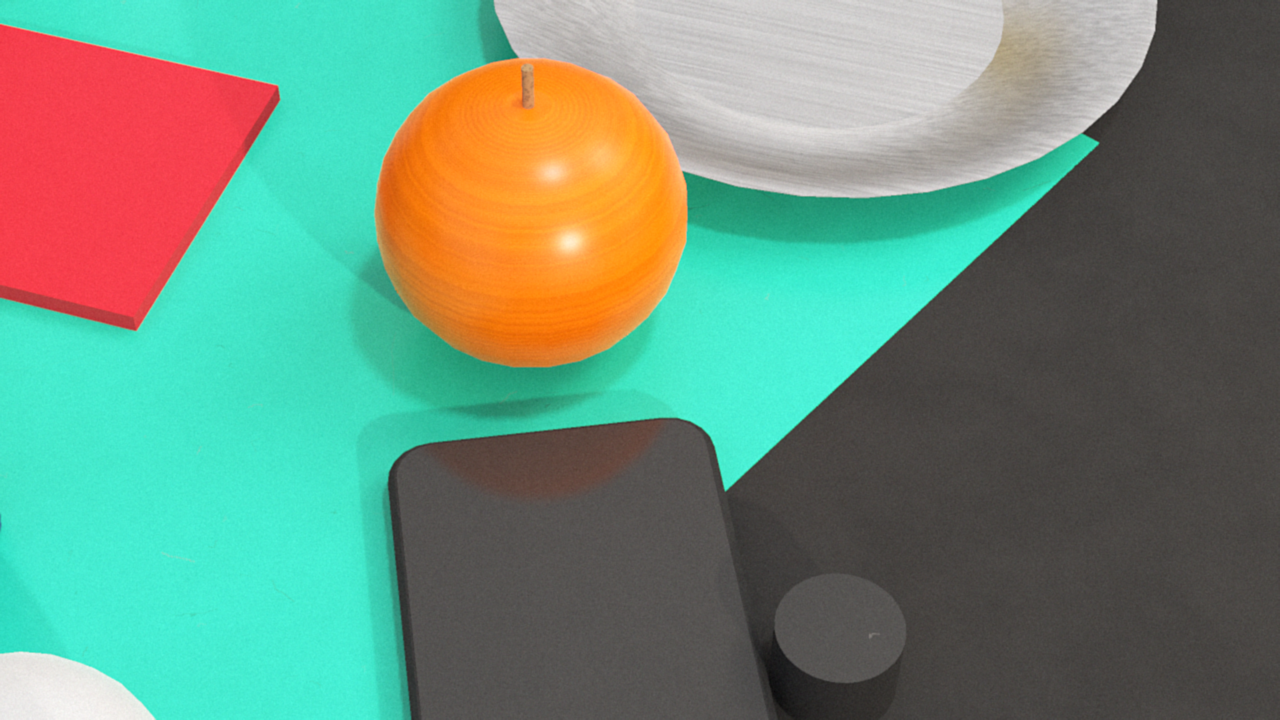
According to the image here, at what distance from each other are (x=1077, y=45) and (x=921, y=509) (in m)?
0.145

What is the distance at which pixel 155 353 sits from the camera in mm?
487

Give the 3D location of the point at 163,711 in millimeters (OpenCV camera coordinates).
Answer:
(-92, 68, 425)

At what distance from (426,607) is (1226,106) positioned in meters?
0.247

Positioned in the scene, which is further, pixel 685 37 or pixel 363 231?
pixel 685 37

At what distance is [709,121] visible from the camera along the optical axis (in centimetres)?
52.6

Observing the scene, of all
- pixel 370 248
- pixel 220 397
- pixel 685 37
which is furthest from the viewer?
pixel 685 37

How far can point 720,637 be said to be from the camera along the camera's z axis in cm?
42.9

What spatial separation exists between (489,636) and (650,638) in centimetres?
3.1

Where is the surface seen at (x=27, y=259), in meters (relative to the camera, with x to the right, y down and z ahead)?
(-0.139, -0.023, 0.499)

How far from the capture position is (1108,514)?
46.1 centimetres

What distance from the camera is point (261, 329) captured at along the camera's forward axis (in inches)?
19.37

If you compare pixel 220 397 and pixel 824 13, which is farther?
pixel 824 13

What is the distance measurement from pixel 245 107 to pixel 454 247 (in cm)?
11.3

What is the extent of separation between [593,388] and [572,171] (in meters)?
0.059

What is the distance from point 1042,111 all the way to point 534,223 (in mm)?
148

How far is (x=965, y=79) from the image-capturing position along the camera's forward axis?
1.791ft

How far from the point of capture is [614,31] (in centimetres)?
55.0

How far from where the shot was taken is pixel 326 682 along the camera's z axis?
1.412 feet

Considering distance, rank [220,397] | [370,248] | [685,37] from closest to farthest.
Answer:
1. [220,397]
2. [370,248]
3. [685,37]

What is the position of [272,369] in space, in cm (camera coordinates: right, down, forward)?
(-8.1, 0.2, 48.4)

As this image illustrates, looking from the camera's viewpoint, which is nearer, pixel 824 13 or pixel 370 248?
pixel 370 248

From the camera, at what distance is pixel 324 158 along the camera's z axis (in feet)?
1.737
